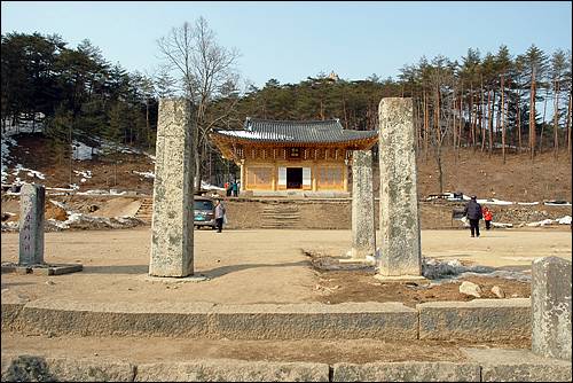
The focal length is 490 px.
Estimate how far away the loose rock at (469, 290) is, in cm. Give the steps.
Opposite edges: (459, 286), (482, 293)
Actual span ≈ 33.6 cm
Apparent span = √((482 − 459)² + (293 − 286)²) = 24 px
Depth = focal length × actual span ÷ apparent span = 490 × 33.6 ÷ 24 = 686.0 cm
